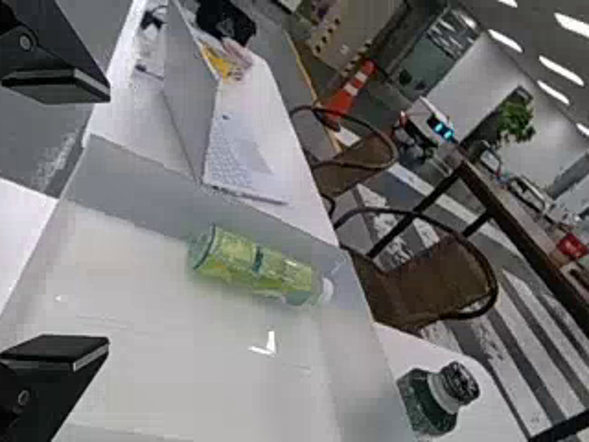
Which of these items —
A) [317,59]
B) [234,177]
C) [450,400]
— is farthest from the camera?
[317,59]

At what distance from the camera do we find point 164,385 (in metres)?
0.331

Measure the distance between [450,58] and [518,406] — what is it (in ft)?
25.890

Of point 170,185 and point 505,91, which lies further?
point 505,91

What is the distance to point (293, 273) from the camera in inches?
18.45

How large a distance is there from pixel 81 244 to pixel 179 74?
1.805 ft

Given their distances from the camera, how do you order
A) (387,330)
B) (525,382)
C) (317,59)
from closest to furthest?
(387,330) → (525,382) → (317,59)

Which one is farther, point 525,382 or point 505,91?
point 505,91

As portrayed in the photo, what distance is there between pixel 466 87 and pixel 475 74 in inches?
12.49

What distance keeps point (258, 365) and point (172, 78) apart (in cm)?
70.3

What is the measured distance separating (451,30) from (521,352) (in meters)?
7.494

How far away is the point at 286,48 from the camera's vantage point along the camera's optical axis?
6812 millimetres

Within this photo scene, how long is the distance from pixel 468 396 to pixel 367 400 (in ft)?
0.315

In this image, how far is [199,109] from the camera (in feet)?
2.360

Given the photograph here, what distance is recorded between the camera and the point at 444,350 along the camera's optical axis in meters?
0.685

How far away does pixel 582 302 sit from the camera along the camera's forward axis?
1.028 metres

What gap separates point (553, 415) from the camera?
2.913 metres

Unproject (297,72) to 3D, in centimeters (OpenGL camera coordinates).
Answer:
(3.7, 223.4, -598.1)

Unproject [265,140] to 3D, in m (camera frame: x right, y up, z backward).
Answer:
(-0.083, 0.231, -1.146)

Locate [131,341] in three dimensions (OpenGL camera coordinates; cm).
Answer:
(-14.1, -10.4, -34.0)

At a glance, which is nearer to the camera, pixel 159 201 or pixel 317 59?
pixel 159 201

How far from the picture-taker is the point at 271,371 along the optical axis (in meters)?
0.413

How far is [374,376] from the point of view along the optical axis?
1.331ft
